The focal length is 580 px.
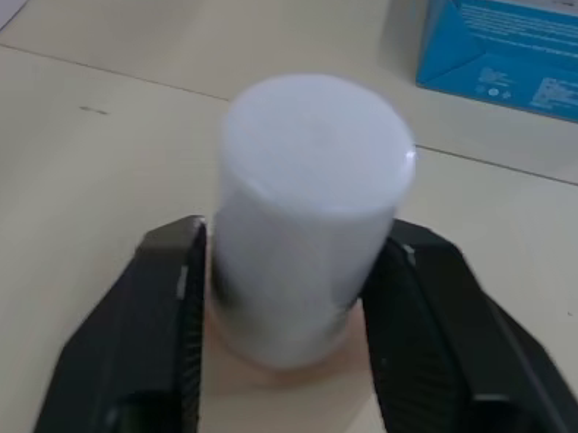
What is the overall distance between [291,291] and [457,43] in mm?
167

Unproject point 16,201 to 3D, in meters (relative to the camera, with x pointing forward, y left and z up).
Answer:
(0.184, 0.090, 0.005)

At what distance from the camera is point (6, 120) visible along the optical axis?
8.06 inches

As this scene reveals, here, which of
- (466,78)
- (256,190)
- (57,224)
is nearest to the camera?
(256,190)

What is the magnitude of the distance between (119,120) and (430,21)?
0.425 feet

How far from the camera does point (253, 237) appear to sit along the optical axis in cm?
7.5

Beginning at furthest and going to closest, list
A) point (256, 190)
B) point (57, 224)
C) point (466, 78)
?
point (466, 78) > point (57, 224) > point (256, 190)

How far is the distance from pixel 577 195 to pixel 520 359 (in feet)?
0.536

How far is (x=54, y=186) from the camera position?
19.0cm

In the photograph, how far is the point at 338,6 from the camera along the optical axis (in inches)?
10.32

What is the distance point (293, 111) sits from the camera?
0.250 feet

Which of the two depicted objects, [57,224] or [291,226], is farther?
[57,224]

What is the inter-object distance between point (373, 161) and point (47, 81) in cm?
18.6

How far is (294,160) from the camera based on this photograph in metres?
0.072

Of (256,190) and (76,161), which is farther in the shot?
(76,161)

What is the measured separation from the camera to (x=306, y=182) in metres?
0.070

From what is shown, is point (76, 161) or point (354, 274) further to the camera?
point (76, 161)

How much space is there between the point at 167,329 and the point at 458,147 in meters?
0.174

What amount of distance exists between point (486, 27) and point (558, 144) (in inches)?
2.07

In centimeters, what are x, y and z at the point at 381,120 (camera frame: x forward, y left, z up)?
(7.7, -1.2, 1.3)

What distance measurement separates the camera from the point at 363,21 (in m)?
0.258

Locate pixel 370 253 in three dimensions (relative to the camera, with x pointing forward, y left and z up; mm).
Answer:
(80, -11, -5)

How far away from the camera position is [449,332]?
6.9 centimetres
